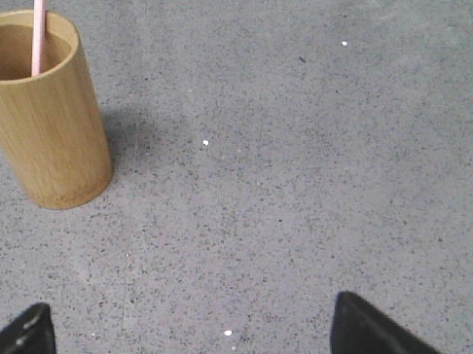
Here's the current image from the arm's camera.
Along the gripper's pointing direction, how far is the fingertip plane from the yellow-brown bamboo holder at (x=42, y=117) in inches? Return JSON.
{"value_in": 8.4}

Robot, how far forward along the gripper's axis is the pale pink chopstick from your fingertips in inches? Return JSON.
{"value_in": 10.0}

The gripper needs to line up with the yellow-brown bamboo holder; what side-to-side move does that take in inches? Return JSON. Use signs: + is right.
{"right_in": -4.0}

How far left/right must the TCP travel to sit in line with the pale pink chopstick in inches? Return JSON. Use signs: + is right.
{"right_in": -4.1}

